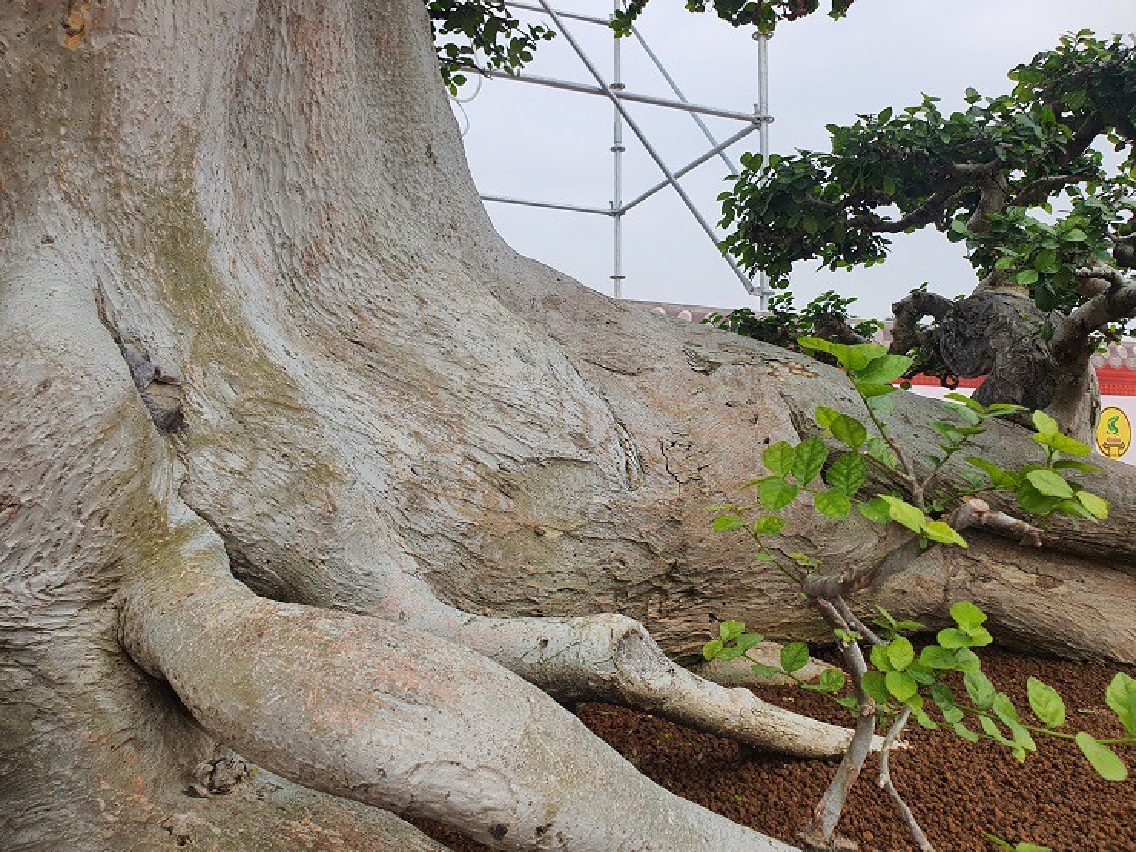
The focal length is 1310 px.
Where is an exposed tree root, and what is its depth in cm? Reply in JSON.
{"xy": [630, 676], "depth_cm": 93.0}
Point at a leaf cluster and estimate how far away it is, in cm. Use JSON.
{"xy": [960, 178], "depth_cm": 146.8}
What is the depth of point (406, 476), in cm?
107.6
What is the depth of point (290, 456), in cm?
101.4
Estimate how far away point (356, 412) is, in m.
1.078
